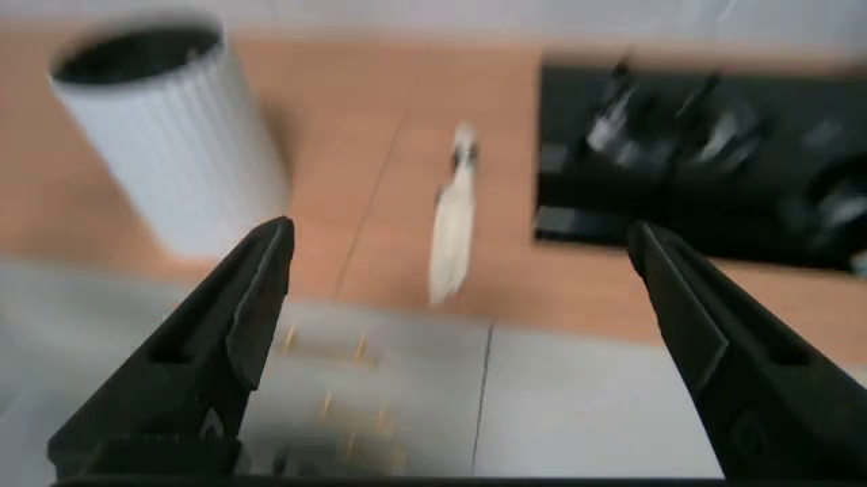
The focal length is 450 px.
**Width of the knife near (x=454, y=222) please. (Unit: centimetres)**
About 4.4 centimetres, judging by the image.

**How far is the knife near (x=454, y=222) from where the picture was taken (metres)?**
It's about 0.488 metres away.

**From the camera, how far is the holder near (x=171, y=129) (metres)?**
It's about 0.347 metres away.

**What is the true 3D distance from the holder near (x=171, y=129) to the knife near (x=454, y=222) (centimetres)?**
27.8 centimetres

